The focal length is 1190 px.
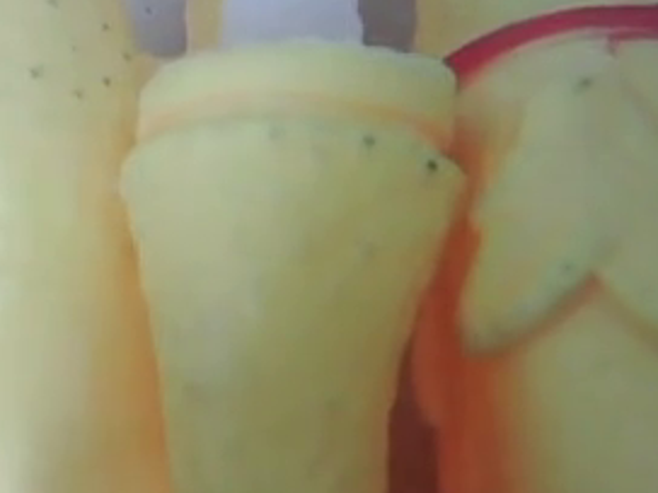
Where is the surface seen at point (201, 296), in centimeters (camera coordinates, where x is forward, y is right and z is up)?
(13.1, -1.4, -0.5)

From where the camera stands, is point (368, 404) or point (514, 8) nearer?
point (368, 404)

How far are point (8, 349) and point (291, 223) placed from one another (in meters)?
0.040

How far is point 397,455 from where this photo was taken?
0.464ft

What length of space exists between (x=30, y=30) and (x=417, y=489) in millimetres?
75

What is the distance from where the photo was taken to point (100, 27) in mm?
155

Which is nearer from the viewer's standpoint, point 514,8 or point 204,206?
point 204,206

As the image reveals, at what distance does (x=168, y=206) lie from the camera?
13.5 cm

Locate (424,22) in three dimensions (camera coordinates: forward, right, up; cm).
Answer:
(18.1, 1.4, 3.3)

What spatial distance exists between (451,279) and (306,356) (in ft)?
0.075

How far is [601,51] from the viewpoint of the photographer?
155 mm

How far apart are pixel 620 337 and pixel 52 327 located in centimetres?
6.6

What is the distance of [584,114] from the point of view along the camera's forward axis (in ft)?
0.482

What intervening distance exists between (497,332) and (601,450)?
0.057 ft

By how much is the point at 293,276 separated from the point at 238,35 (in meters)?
0.039

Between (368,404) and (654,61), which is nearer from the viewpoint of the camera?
(368,404)

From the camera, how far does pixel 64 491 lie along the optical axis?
139 mm

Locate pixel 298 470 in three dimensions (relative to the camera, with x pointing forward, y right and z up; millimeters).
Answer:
(128, -3, -24)

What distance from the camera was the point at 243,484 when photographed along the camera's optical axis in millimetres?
127

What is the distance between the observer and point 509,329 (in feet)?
0.448

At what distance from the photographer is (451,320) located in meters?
0.142
